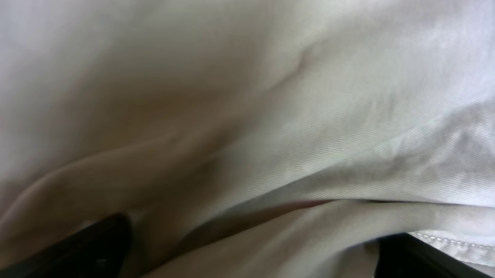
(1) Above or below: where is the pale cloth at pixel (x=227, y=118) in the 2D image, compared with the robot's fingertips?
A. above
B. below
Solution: A
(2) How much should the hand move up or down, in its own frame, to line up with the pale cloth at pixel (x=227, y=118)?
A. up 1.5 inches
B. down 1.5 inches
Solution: A
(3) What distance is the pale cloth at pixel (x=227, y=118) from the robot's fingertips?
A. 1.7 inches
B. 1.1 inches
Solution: A
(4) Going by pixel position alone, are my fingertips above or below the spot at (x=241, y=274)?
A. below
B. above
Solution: B
